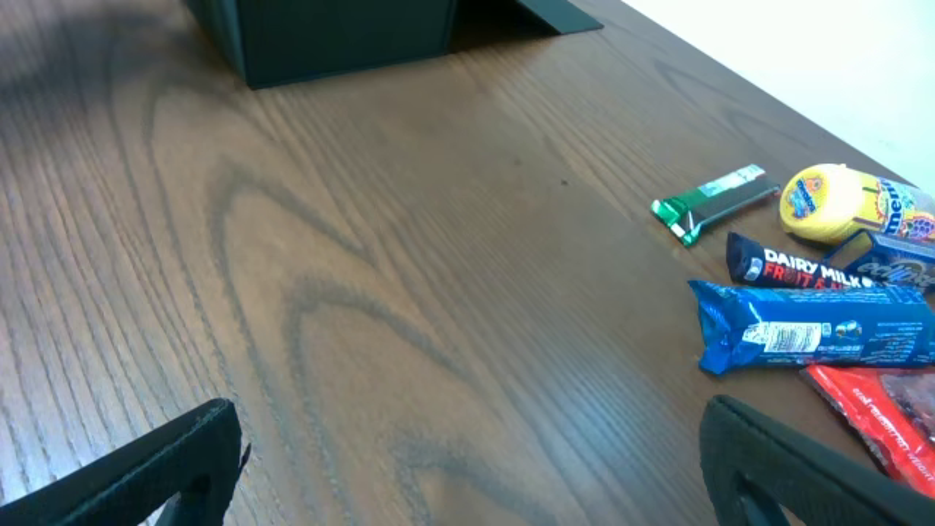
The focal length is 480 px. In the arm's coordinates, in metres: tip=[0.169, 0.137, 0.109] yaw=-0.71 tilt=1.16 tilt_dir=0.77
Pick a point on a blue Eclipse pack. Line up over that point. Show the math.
Blue Eclipse pack: pixel (770, 328)
Spot straight below the gripper: below the image
Error right in the image: about 0.183 m
Error up in the image: about 0.102 m
Image right, in the arm's axes = (cos(yaw), sin(yaw)) = (cos(-0.71), sin(-0.71)) = (0.758, -0.652)
Image up, in the arm's axes = (-sin(yaw), cos(yaw)) = (0.652, 0.758)
Move = error right * image right + error up * image up = 0.183 * (0.758, -0.652) + 0.102 * (0.652, 0.758) = (0.205, -0.042) m
Goal = tip + move = (0.169, 0.137) + (0.205, -0.042) = (0.374, 0.095) m
Length of the move = sqrt(0.205^2 + (-0.042)^2) = 0.209 m
Already lined up (within 0.02 m)? 0.209 >= 0.02, so no
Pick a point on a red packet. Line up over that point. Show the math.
Red packet: pixel (884, 396)
Spot straight below the gripper: below the image
Error right in the image: about 0.251 m
Error up in the image: about 0.076 m
Image right, in the arm's axes = (cos(yaw), sin(yaw)) = (cos(-0.71), sin(-0.71)) = (0.758, -0.652)
Image up, in the arm's axes = (-sin(yaw), cos(yaw)) = (0.652, 0.758)
Move = error right * image right + error up * image up = 0.251 * (0.758, -0.652) + 0.076 * (0.652, 0.758) = (0.240, -0.106) m
Goal = tip + move = (0.169, 0.137) + (0.240, -0.106) = (0.409, 0.031) m
Length of the move = sqrt(0.240^2 + (-0.106)^2) = 0.262 m
Already lined up (within 0.02 m)? 0.262 >= 0.02, so no
